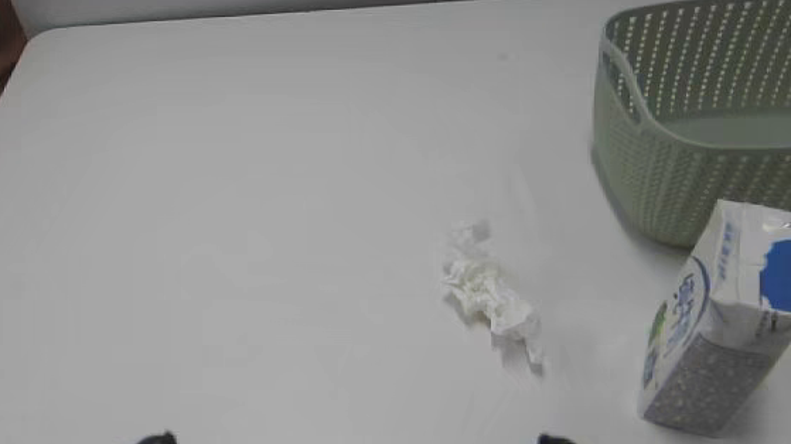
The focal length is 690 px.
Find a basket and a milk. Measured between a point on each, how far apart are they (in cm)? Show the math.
Basket: pixel (692, 109), depth ≈ 51.8 cm
Milk: pixel (720, 333), depth ≈ 30.4 cm
Gap in the image plane ≈ 18.2 cm
Depth gap = 51.8 − 30.4 = 21.4 cm
Total distance = √(gap in the image plane² + depth gap²) = √(18.2² + 21.4²) = 28.1 cm
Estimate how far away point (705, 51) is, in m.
0.487
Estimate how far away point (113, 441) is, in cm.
39.0
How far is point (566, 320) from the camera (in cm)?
42.2
